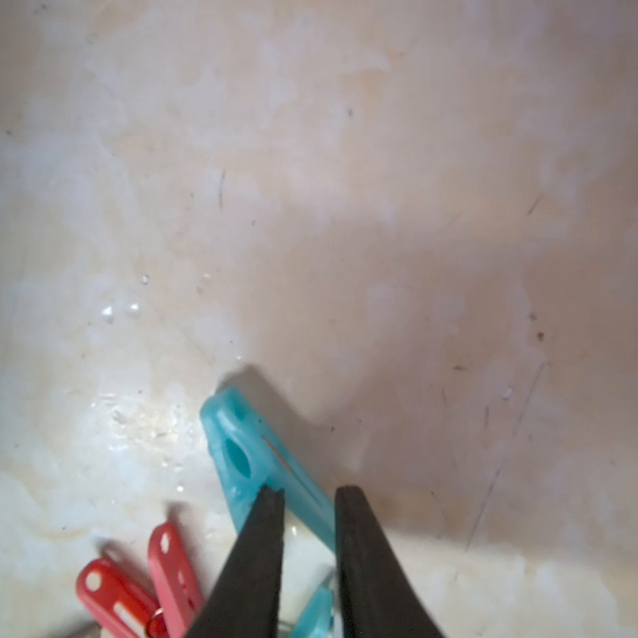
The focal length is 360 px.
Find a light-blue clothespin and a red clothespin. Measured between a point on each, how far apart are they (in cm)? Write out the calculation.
Light-blue clothespin: pixel (254, 461), depth: about 9.5 cm
Red clothespin: pixel (180, 596), depth: about 10.6 cm
Gap in the image plane: about 4.7 cm
Depth gap = 10.6 - 9.5 = 1.1 cm
Total distance = sqrt(gap in the image plane^2 + depth gap^2) = sqrt(4.7^2 + 1.1^2) = 4.8 cm
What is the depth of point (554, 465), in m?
0.102
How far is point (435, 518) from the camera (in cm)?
10.6
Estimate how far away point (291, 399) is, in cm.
10.4
